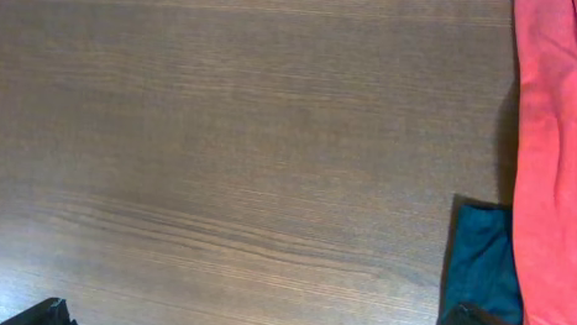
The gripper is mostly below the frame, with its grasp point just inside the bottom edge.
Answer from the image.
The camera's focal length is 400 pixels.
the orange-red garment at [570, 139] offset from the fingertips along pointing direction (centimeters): 26.7
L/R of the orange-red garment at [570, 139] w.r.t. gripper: right
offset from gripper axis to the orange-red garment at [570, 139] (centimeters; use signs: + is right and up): [27.8, -4.7]
